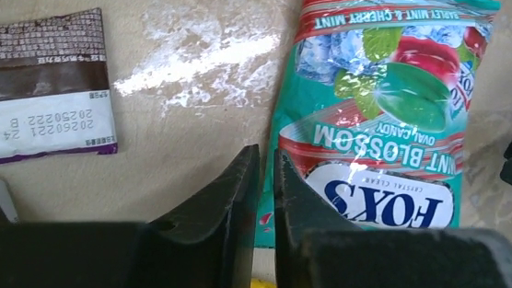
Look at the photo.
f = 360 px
> Looking at this frame, how far are the fingertips from the purple packet (centimetres)?
around 8.8 centimetres
